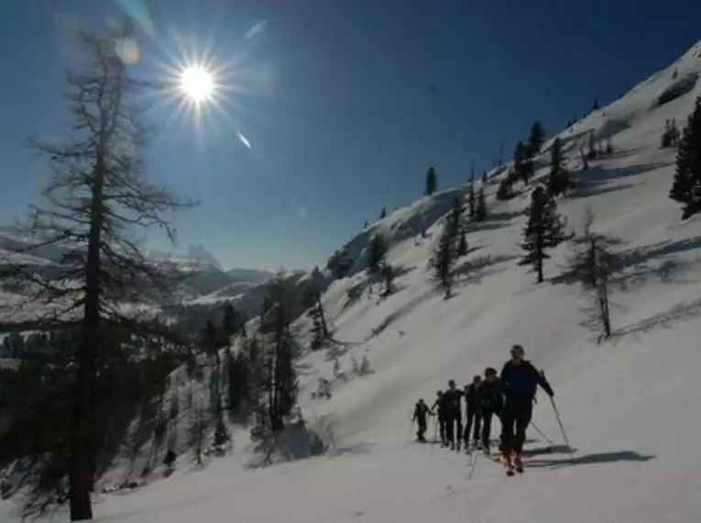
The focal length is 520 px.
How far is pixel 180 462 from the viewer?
61.2m

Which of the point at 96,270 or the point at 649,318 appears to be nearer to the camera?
the point at 96,270

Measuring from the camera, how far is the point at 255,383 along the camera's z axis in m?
65.8

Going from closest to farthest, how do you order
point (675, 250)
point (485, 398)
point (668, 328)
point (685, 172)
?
point (485, 398), point (668, 328), point (675, 250), point (685, 172)

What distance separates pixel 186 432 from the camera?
257 feet

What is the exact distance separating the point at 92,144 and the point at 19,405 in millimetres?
5771

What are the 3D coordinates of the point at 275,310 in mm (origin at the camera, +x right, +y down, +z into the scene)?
(-6485, 4231, 44781)

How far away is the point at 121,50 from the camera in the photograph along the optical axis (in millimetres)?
10859

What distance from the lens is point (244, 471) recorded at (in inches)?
1342

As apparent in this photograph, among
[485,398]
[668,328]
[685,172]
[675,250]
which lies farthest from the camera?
[685,172]

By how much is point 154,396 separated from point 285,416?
1576 inches

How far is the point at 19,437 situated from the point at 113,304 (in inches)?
124

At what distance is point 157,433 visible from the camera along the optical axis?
79688 millimetres

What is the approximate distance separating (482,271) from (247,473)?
5641 cm

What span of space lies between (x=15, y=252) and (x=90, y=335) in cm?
216

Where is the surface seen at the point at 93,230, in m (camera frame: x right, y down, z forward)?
(-5.45, -0.65, 11.02)

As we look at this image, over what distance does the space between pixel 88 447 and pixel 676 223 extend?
66.1 m

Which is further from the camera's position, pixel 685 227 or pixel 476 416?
pixel 685 227

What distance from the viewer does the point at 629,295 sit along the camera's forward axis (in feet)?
147

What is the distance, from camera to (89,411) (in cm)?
1084

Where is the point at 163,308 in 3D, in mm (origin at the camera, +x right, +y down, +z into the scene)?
(-4239, 1070, 11766)

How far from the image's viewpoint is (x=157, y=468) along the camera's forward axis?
66.1 metres

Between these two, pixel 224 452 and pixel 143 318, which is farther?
pixel 224 452
